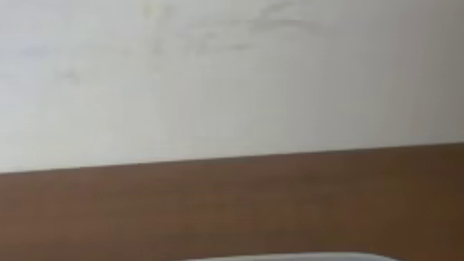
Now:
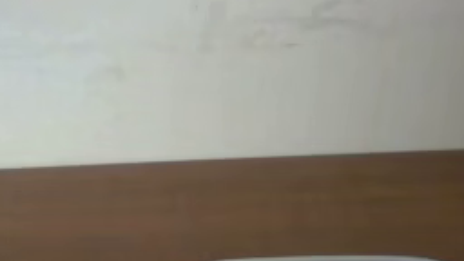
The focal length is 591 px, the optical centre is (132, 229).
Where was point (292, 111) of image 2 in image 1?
[246, 112]
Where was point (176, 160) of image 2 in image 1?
[134, 163]
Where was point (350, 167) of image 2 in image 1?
[304, 166]
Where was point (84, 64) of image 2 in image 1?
[38, 69]
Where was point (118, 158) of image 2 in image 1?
[76, 162]
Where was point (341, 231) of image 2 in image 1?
[295, 229]
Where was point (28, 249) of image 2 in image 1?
out of view
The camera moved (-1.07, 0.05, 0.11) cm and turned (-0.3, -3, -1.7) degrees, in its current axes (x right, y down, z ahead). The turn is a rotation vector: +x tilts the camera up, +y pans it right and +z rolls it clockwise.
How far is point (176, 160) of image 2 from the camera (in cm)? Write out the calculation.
Same point in image 1: (134, 163)
Lens distortion: small
Corrected for the turn = (134, 163) rotated by (0.3, 3, 1.7) degrees = (167, 160)
Disparity in x = 167 - 176 = -9 px, too small to triangulate
Depth ≈ 62.7 cm
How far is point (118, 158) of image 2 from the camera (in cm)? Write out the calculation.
Same point in image 1: (76, 162)
Lens distortion: small
Corrected for the turn = (76, 162) rotated by (0.3, 3, 1.7) degrees = (109, 158)
Disparity in x = 109 - 118 = -9 px, too small to triangulate
Depth ≈ 63.1 cm
